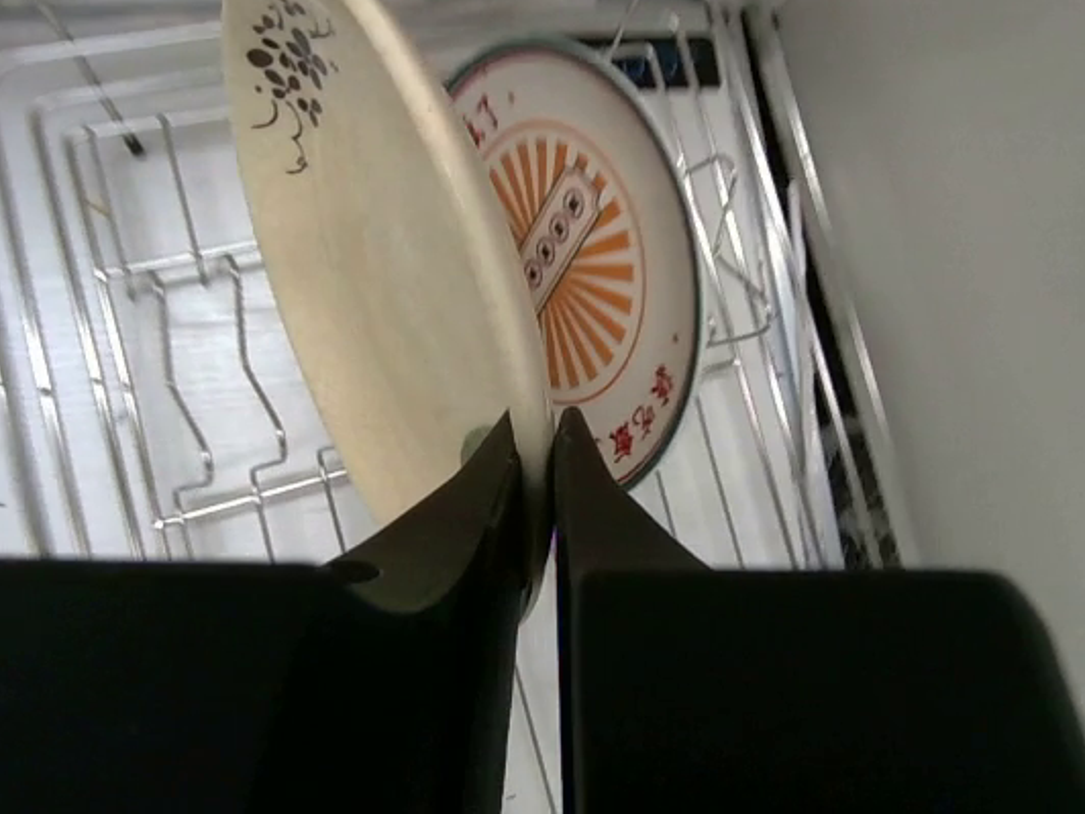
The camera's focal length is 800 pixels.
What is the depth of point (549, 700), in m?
0.054
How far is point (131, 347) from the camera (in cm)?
35.9
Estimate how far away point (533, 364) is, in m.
0.123
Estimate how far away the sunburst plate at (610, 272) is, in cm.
28.2
